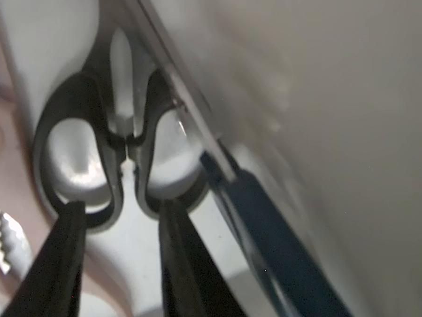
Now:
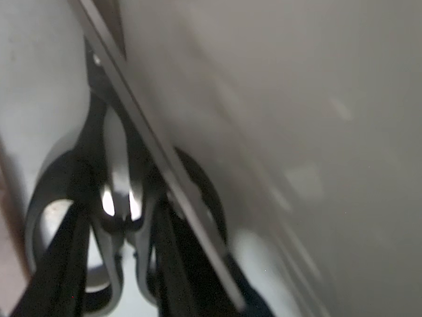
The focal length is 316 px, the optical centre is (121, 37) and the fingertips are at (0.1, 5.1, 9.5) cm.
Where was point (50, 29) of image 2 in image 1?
out of view
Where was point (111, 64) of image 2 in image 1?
out of view
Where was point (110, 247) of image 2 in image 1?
[114, 163]
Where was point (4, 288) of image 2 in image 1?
[10, 198]
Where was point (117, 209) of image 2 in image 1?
[120, 129]
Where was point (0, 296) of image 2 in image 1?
[6, 206]
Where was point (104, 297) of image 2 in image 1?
[106, 214]
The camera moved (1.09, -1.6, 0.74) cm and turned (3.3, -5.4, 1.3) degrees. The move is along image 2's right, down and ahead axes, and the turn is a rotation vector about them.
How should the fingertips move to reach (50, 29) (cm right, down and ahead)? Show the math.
Match in image 1: out of view, so can't triangulate
Depth by eye: about 8.3 cm
Right of the camera = (x - centre x) * depth / focal length = (50 - 121) * 8.3 / 316 = -1.9 cm
Down from the camera = (y - centre y) * depth / focal length = (29 - 37) * 8.3 / 316 = -0.2 cm
From the fingertips = (right, down, depth) - fingertips = (-1.9, -0.2, 8.3) - (0.1, 5.1, 9.5) = (-2.0, -5.3, -1.2) cm
Would closing now pinch that exact spot? no
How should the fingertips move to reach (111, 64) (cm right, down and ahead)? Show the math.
Match in image 1: out of view, so can't triangulate
Depth by eye: about 8.4 cm
Right of the camera = (x - centre x) * depth / focal length = (111 - 121) * 8.4 / 316 = -0.3 cm
Down from the camera = (y - centre y) * depth / focal length = (64 - 37) * 8.4 / 316 = 0.7 cm
From the fingertips = (right, down, depth) - fingertips = (-0.3, 0.7, 8.4) - (0.1, 5.1, 9.5) = (-0.4, -4.4, -1.1) cm
Would closing now pinch that exact spot? no
